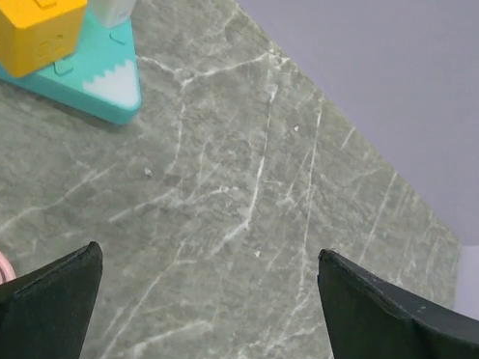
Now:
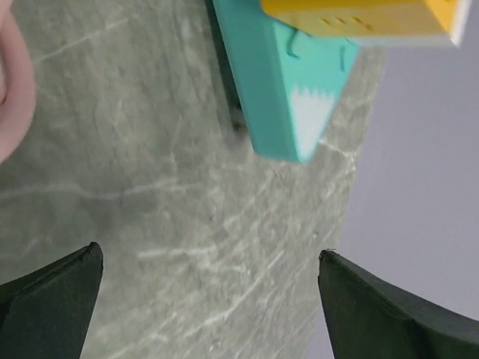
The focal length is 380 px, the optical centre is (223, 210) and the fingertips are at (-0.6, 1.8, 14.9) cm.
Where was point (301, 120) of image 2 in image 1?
[107, 93]
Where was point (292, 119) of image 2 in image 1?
[99, 98]
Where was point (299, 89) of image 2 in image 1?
[89, 81]
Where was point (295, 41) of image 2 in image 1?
[58, 67]
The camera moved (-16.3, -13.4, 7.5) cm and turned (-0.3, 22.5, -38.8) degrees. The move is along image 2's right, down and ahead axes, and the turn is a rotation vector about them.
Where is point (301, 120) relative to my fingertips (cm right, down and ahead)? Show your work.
In image 1: (107, 93)
Lens distortion: small
With the camera's turn undone = (107, 93) rotated by (0.3, -22.5, 38.8) degrees = (54, -38)
Disparity in x = 54 − 301 = -247 px
Pixels from centre = 54 − 223 = -169 px
Depth = (focal length × move right − pixels from centre × move ahead) / disparity = (380 × (-16.3) − (-169) × 7.5) / (-247) = (-6194 − (-1267.5)) / (-247) = -4926.5 / (-247) = 19.9 cm
Right of the camera = (x − centre x) × depth / focal length = (301 − 223) × 19.9 / 380 = 4.1 cm
Down from the camera = (y − centre y) × depth / focal length = (120 − 210) × 19.9 / 380 = -4.7 cm
From the fingertips = (right, down, depth) − fingertips = (4.1, -4.7, 19.9) − (-0.6, 1.8, 14.9) = (4.7, -6.5, 5.0) cm
Would closing now pinch that exact spot? no
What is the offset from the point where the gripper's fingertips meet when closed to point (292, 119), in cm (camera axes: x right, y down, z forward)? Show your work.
In image 1: (99, 98)
Lens distortion: small
With the camera's turn undone = (99, 98) rotated by (0.3, -22.5, 38.8) degrees = (42, -42)
Disparity in x = 42 − 292 = -250 px
Pixels from centre = 42 − 223 = -181 px
Depth = (focal length × move right − pixels from centre × move ahead) / disparity = (380 × (-16.3) − (-181) × 7.5) / (-250) = (-6194 − (-1357.5)) / (-250) = -4836.5 / (-250) = 19.3 cm
Right of the camera = (x − centre x) × depth / focal length = (292 − 223) × 19.3 / 380 = 3.5 cm
Down from the camera = (y − centre y) × depth / focal length = (119 − 210) × 19.3 / 380 = -4.6 cm
From the fingertips = (right, down, depth) − fingertips = (3.5, -4.6, 19.3) − (-0.6, 1.8, 14.9) = (4.1, -6.4, 4.4) cm
Would closing now pinch that exact spot? no
